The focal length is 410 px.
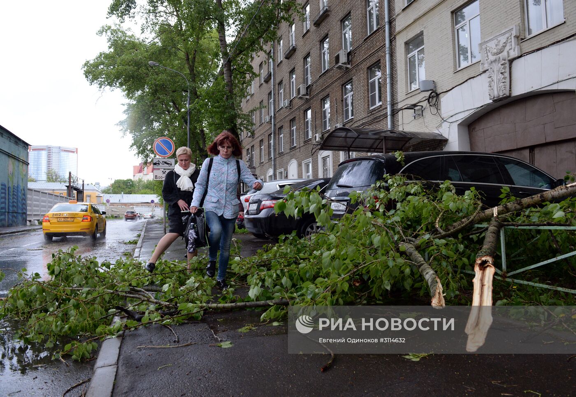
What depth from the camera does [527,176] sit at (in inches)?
279

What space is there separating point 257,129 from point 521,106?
24.8m

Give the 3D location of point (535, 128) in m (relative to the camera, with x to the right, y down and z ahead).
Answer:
(6.27, -1.77, 10.39)

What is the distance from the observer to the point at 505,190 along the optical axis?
11.8 feet

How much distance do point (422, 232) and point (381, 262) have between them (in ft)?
2.32

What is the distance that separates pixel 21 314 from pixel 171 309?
1.45 m

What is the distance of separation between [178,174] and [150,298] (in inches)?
89.3

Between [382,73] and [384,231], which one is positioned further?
[382,73]

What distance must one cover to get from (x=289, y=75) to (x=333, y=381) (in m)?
25.7

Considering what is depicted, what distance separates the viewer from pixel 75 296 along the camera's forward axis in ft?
12.0

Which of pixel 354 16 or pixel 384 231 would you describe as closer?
pixel 384 231

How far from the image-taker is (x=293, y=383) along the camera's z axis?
7.91 feet

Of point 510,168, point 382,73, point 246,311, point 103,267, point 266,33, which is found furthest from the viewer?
point 266,33

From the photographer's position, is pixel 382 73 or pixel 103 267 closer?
pixel 103 267

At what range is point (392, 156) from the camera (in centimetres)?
605

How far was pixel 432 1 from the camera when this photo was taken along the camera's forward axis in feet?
44.5

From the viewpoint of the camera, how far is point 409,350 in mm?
2840

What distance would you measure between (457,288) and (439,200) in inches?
34.7

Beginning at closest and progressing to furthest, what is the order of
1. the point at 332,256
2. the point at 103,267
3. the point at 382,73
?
1. the point at 332,256
2. the point at 103,267
3. the point at 382,73

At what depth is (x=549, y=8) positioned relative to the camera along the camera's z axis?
979 centimetres

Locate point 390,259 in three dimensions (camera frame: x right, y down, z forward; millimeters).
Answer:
(784, 465, 3127)

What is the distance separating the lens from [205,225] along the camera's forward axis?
5.08 metres

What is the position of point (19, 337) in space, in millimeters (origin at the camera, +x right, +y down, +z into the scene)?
(-2173, 1120, 3309)
